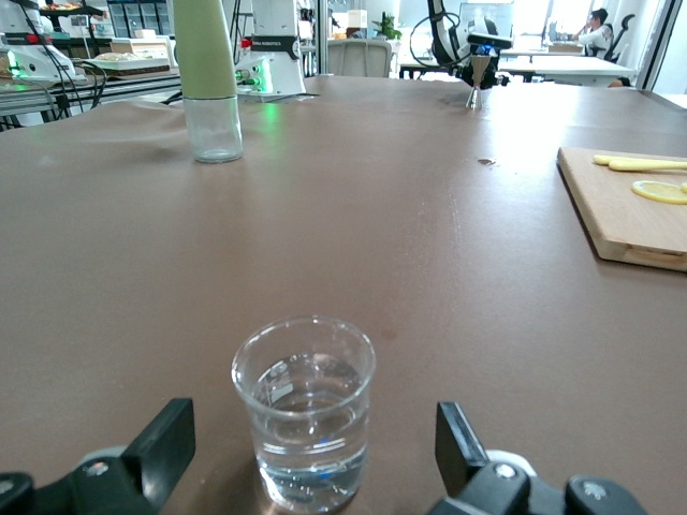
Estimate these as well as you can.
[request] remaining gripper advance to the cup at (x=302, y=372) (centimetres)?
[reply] about 3 centimetres
